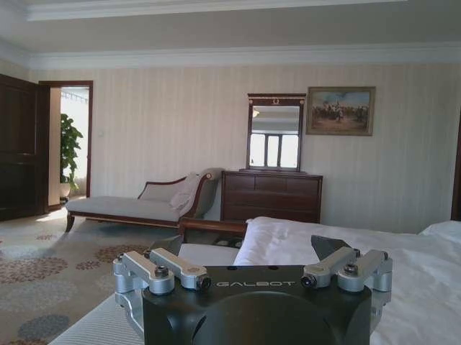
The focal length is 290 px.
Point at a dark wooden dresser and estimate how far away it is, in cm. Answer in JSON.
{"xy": [253, 193], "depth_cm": 333.2}
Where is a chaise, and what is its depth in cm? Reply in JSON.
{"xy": [163, 203], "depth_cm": 371.9}
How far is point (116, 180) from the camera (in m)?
4.17
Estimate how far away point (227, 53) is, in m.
3.77
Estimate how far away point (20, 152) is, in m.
4.07
